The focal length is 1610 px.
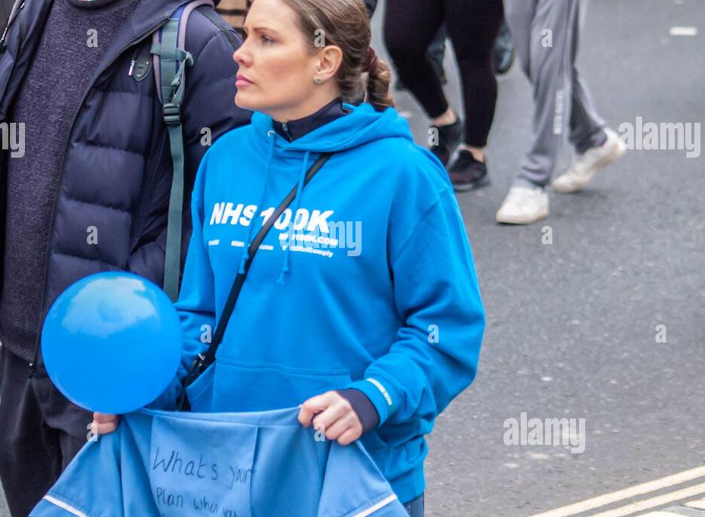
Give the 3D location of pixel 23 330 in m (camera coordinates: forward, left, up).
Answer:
(3.70, 0.76, -0.17)

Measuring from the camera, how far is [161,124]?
3538mm

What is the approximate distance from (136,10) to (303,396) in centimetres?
102

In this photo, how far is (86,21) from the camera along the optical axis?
143 inches

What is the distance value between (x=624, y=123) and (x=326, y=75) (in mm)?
6965

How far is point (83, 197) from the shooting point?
3.55 meters

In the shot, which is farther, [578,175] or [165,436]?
[578,175]

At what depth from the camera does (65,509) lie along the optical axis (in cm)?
309

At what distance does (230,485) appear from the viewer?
9.73 ft

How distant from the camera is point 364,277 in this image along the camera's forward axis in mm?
3056

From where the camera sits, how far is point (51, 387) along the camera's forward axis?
11.9ft

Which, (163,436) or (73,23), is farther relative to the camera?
(73,23)

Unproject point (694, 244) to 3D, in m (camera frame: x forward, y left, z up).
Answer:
(7.79, -1.64, 0.07)

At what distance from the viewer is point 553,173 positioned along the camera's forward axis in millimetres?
8934

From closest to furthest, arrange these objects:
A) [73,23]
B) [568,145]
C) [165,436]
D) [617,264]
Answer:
[165,436] < [73,23] < [617,264] < [568,145]

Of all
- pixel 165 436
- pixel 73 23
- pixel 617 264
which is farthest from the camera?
pixel 617 264

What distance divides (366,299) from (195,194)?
45cm

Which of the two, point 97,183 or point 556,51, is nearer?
point 97,183

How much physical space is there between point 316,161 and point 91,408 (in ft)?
2.10

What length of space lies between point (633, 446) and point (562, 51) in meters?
2.92

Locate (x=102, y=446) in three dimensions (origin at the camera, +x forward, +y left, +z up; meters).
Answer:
(3.11, 0.48, -0.36)

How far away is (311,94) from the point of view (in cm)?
315

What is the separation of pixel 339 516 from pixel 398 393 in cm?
25
